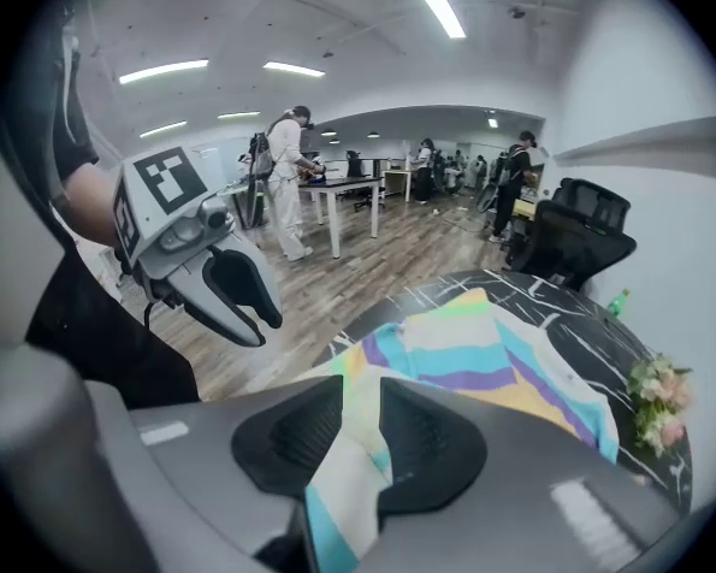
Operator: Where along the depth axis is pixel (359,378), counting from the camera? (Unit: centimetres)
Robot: I'd estimate 20 centimetres.
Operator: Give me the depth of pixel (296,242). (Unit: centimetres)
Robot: Close to 183 centimetres.
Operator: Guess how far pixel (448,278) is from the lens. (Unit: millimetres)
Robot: It's 366 millimetres away.
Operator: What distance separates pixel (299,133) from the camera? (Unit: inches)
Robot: Pixel (299,133) sits about 50 inches away.
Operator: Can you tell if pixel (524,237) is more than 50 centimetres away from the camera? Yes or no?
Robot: yes
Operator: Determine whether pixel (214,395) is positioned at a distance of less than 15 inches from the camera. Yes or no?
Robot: no
